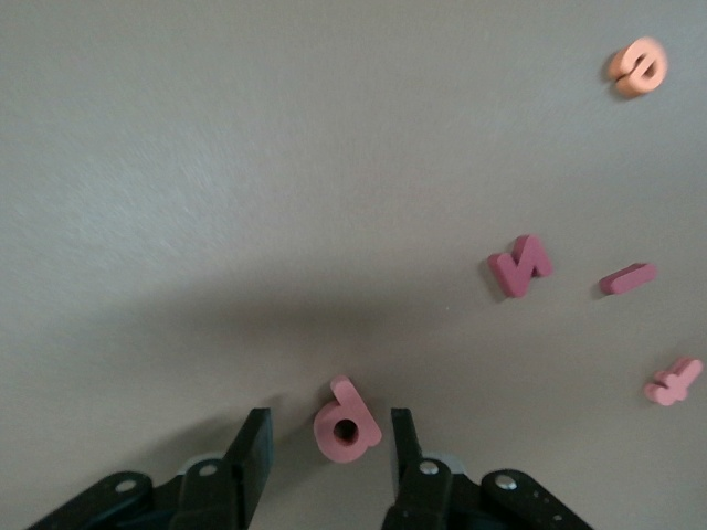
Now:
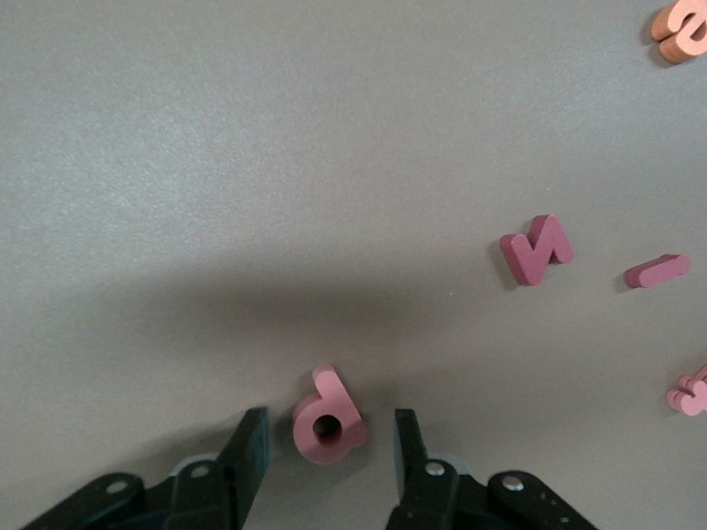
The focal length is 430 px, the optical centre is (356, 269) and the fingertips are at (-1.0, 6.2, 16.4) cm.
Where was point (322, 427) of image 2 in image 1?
[341, 430]
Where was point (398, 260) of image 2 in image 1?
[399, 280]
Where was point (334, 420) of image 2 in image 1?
[351, 423]
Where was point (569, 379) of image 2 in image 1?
[555, 378]
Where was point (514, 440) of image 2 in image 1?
[508, 436]
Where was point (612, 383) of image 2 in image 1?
[594, 380]
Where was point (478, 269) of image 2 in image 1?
[470, 286]
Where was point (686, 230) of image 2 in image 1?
[652, 241]
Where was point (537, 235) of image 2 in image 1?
[520, 253]
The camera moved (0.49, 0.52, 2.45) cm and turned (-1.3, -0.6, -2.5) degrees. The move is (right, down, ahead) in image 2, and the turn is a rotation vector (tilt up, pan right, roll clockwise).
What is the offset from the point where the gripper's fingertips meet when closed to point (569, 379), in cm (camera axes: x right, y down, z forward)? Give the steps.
In image 1: (555, 378)
Lens distortion: small
Without the rotation = (555, 378) rotated by (1.3, 0.6, 2.5) degrees = (555, 377)
Disparity in x = 555 − 569 = -14 px
Pixels from centre = 555 − 356 = 199 px
Depth = (focal length × move right − pixels from centre × move ahead) / disparity = (430 × 0.49 − 199 × 2.45) / (-14) = (210.7 − 487.55) / (-14) = -276.85 / (-14) = 19.8 cm
Right of the camera = (x − centre x) × depth / focal length = (569 − 356) × 19.8 / 430 = 9.8 cm
Down from the camera = (y − centre y) × depth / focal length = (379 − 269) × 19.8 / 430 = 5.1 cm
Offset = (right, down, depth) − fingertips = (9.8, 5.1, 19.8) − (-1.0, 6.2, 16.4) = (10.8, -1.1, 3.4) cm
If I closed now, would that point be between the fingertips? no
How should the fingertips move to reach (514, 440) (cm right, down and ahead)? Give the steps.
In image 1: (508, 436)
Lens distortion: small
Without the rotation = (508, 436) rotated by (1.3, 0.6, 2.5) degrees = (505, 432)
Disparity in x = 505 − 514 = -9 px, too small to triangulate
Estimated depth ≈ 18.4 cm
Right of the camera = (x − centre x) × depth / focal length = (514 − 356) × 18.4 / 430 = 6.8 cm
Down from the camera = (y − centre y) × depth / focal length = (440 − 269) × 18.4 / 430 = 7.3 cm
Offset = (right, down, depth) − fingertips = (6.8, 7.3, 18.4) − (-1.0, 6.2, 16.4) = (7.8, 1.1, 2.0) cm
If I closed now, would that point be between the fingertips? no
